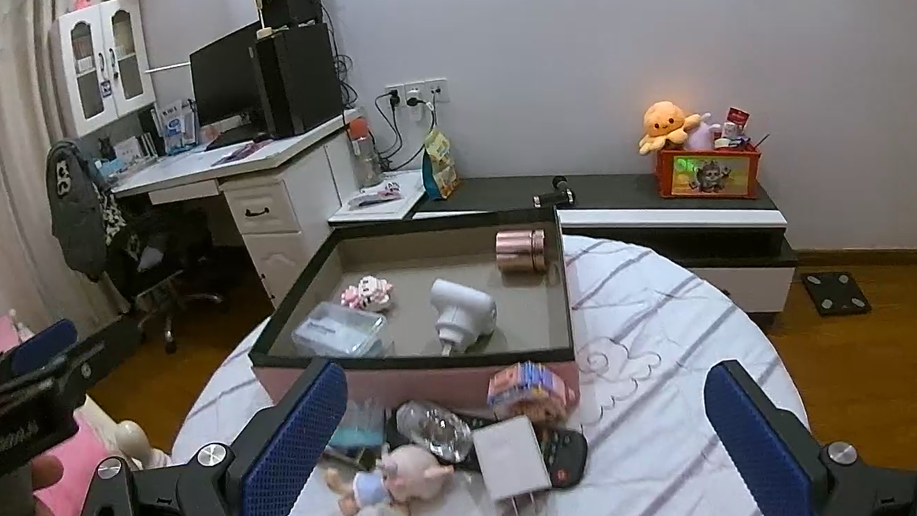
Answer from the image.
Looking at this photo, what's the depth of the white charger?
Answer: 24.2cm
Is the round striped table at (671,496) nearer to the camera than the copper tin, or the other way round?
Answer: the round striped table
Figure out whether the scale or the remote is nearer the camera.
Answer: the remote
The copper tin width?
Answer: 5.2cm
Depth estimate for the white hair-dryer-shaped gadget, please.
Answer: 35.6cm
In this picture, how far from the camera is the low dark cabinet?
Answer: 120.0cm
Which one is more distant from the lens: the red toy bin or the baby doll?
Answer: the red toy bin
